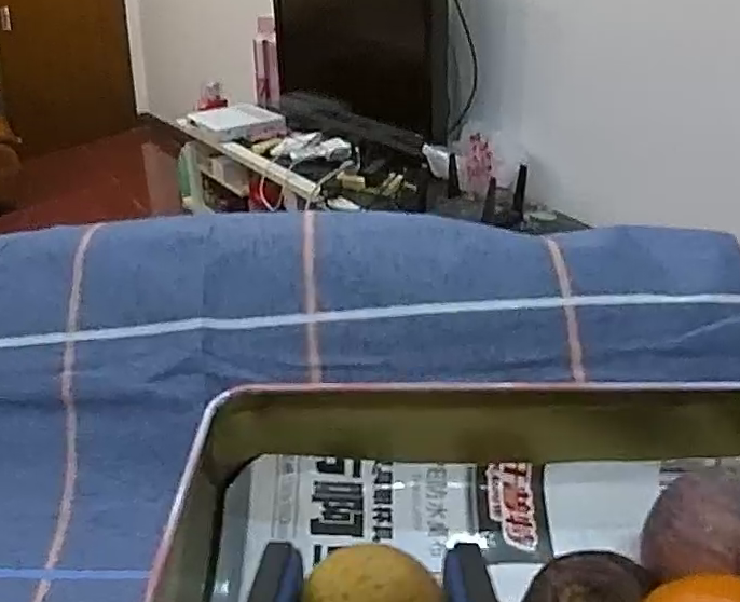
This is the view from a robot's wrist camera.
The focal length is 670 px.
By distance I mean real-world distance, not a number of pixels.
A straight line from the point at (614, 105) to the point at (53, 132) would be 3697 mm long.
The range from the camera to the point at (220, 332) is 225 mm.
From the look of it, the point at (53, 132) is 3828 mm from the camera.
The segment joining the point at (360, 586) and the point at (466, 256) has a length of 156 mm.
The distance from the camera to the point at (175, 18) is 3259 mm.
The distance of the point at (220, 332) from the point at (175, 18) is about 3555 mm.
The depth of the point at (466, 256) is 238 mm.
